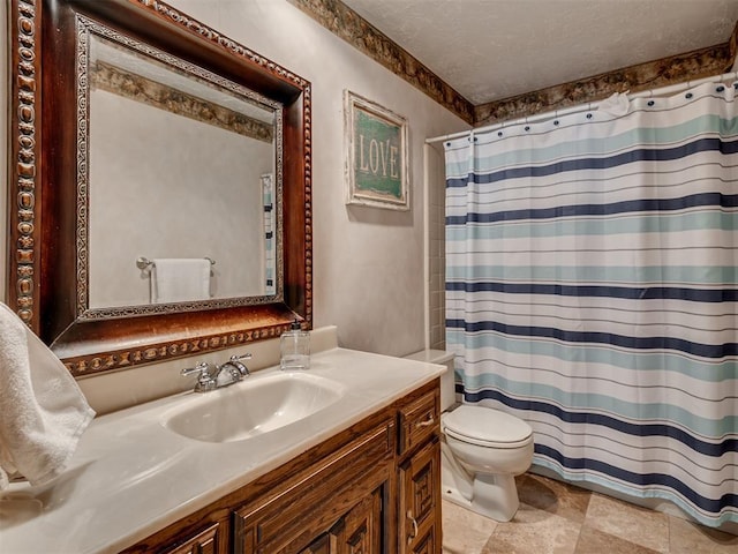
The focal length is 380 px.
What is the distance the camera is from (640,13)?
1882 mm

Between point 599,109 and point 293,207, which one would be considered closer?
point 293,207

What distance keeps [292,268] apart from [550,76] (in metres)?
2.23

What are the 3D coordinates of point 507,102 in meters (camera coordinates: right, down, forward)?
(1.04, -1.30, 2.86)

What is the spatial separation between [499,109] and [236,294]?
98.7 inches

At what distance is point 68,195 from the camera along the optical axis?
0.95 m

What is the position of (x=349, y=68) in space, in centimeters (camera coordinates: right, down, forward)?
(-9, -98, 180)

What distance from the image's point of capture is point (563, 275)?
197 cm

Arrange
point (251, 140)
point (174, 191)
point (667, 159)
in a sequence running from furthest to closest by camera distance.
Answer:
point (667, 159) > point (251, 140) > point (174, 191)

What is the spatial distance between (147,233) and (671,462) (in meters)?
2.34

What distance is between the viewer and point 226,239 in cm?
132

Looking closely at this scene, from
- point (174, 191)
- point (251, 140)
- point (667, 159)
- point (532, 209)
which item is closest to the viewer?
point (174, 191)

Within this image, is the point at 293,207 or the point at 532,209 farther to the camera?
the point at 532,209

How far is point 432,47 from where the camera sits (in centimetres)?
215

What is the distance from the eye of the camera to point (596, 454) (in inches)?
75.4

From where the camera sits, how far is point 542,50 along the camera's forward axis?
221 cm

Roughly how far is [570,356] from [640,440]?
47 centimetres

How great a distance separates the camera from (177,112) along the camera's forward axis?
3.91 ft

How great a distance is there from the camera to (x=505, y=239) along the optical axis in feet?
7.00

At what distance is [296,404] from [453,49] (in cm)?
206

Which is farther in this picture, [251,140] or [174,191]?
[251,140]

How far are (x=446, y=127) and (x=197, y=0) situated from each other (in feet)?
5.77

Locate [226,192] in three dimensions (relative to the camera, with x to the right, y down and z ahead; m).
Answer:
(-0.49, -0.29, 1.32)
